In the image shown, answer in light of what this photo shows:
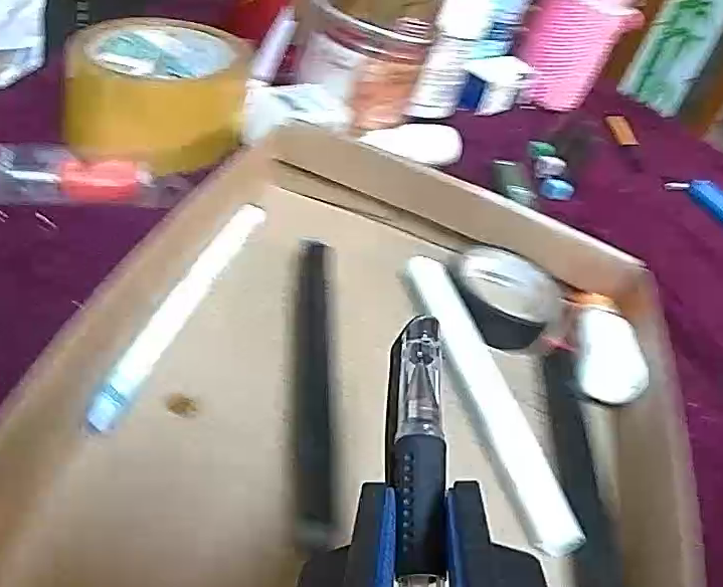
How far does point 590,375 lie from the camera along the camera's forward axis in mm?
254

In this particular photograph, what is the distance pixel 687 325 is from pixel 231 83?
0.309 metres

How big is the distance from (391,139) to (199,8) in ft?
0.877

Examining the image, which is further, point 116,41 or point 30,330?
point 116,41

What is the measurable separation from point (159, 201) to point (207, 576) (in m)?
0.187

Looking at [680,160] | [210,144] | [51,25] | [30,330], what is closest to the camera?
[30,330]

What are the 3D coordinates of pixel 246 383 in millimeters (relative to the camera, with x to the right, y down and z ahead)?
(-43, 33, 224)

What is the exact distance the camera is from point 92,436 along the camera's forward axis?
0.190 meters

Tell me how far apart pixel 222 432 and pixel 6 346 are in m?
0.091

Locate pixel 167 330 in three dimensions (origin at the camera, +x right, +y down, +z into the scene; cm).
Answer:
(-7.4, 1.3, 22.8)

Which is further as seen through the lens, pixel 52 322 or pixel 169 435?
pixel 52 322

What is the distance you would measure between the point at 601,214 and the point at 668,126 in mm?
367

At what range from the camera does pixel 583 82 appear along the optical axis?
1.804 ft

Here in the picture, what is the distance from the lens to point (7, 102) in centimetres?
32.0

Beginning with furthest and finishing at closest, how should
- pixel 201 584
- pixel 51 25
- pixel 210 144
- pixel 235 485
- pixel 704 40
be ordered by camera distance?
1. pixel 704 40
2. pixel 51 25
3. pixel 210 144
4. pixel 235 485
5. pixel 201 584

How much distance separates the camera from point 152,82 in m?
0.279

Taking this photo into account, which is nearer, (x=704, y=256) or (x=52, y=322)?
(x=52, y=322)

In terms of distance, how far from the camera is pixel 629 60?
3.933ft

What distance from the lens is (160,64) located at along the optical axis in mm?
342

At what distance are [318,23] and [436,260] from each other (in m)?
0.171

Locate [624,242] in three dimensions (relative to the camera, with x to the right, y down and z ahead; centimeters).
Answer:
(18.7, -3.8, 41.3)

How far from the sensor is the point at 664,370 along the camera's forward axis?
9.42 inches

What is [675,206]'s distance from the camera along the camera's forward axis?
0.505 metres
